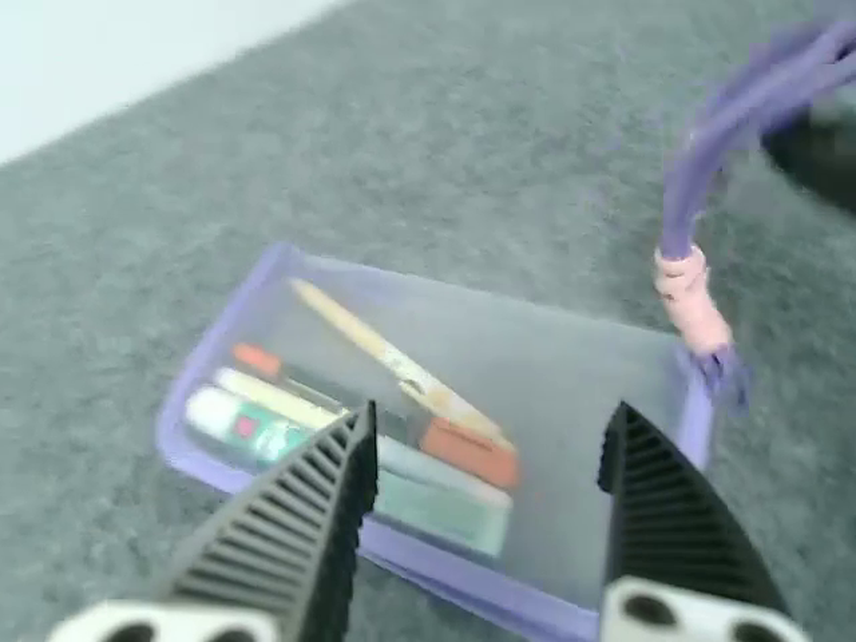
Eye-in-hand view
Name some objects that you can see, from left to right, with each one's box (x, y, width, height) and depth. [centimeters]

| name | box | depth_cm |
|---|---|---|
| purple plastic tray | [156, 245, 557, 396] | 22.6 |
| green glue stick | [186, 387, 127, 77] | 25.2 |
| wooden stick | [290, 278, 224, 170] | 28.0 |
| purple cord | [658, 20, 198, 384] | 15.4 |

